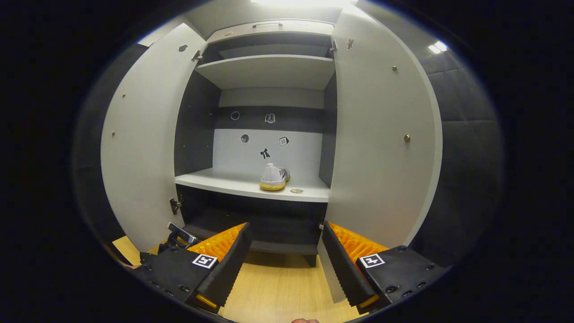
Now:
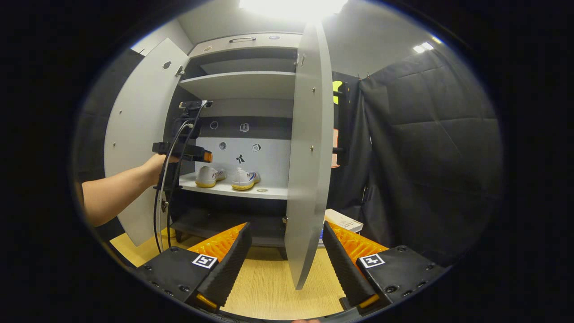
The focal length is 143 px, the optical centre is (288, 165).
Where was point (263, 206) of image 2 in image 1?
[289, 207]
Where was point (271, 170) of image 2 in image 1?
[301, 167]
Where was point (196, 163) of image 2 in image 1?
[214, 157]
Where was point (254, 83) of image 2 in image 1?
[283, 69]
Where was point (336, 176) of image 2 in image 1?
hidden
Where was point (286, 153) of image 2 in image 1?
[317, 148]
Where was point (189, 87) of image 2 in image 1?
[206, 72]
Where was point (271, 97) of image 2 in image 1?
[300, 86]
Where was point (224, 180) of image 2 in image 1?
[249, 178]
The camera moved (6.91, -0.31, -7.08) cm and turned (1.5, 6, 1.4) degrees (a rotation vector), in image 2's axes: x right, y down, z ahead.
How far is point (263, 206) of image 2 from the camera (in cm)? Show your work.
Same point in image 1: (289, 207)
Lens distortion: too large to triangulate
Depth ≈ 65.5 cm
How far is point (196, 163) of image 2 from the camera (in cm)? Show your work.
Same point in image 1: (214, 157)
Lens distortion: too large to triangulate
Depth ≈ 64.7 cm
